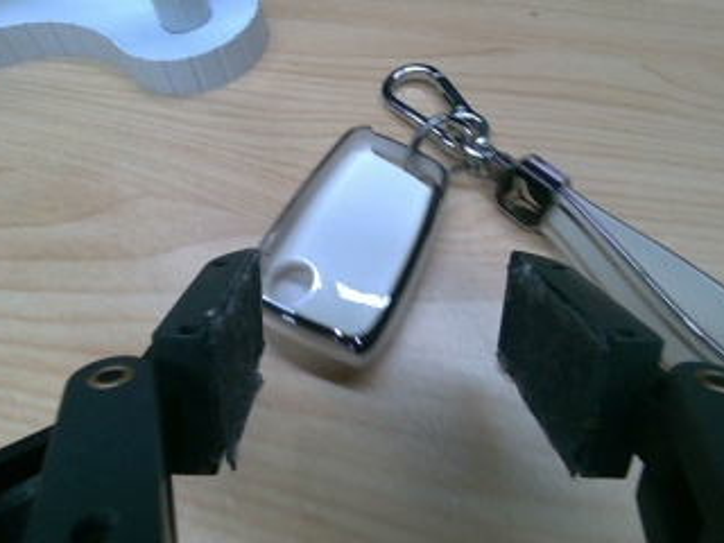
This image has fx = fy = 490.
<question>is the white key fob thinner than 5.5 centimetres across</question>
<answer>Yes</answer>
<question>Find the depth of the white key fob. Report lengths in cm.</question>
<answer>13.2 centimetres</answer>
